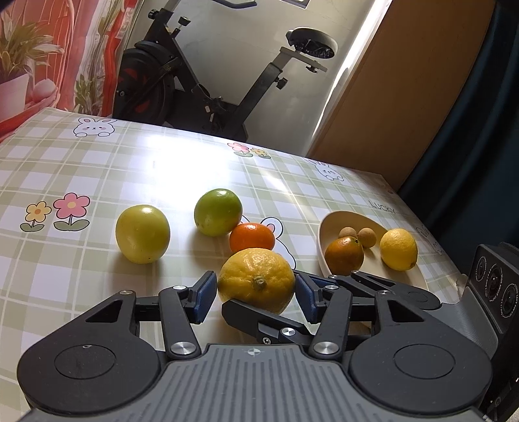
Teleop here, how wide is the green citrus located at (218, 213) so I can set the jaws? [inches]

1.8 inches

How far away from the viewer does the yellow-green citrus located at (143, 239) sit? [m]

0.167 meters

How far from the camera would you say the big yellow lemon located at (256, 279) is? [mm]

139 millimeters

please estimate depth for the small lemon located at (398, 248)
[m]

0.288 meters

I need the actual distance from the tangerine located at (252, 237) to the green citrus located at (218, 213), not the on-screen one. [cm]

3.8 centimeters

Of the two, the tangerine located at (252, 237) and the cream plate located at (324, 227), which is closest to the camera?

The tangerine

